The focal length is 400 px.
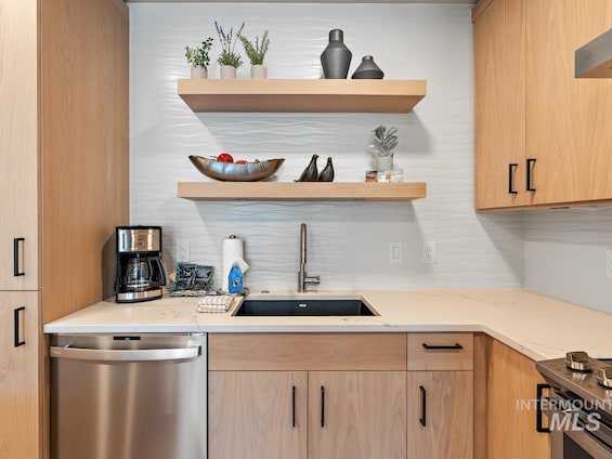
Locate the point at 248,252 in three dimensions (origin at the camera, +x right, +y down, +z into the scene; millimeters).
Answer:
(-309, 125, 2158)

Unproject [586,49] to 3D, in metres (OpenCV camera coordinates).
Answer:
(0.71, -0.46, 1.05)

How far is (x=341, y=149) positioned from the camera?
216 cm

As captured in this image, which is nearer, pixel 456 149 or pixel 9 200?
pixel 9 200

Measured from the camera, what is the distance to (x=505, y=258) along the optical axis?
7.24 feet

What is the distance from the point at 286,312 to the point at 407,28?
5.34 feet

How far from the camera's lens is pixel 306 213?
85.5 inches

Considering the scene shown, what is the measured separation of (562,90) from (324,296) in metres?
1.30

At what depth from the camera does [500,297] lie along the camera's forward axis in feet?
6.60

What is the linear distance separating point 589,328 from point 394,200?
102 centimetres

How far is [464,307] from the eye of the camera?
1773 millimetres

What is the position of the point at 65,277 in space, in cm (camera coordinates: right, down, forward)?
(-95, 19, 157)

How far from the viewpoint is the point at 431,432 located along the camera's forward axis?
151cm

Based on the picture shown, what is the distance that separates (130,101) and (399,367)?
186 cm

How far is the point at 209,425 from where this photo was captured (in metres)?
1.48

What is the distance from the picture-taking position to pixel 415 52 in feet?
7.17

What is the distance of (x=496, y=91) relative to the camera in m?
1.92

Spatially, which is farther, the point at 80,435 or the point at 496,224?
the point at 496,224

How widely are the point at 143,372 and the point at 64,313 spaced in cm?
43

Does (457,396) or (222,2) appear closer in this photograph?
(457,396)

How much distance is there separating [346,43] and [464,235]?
121 cm
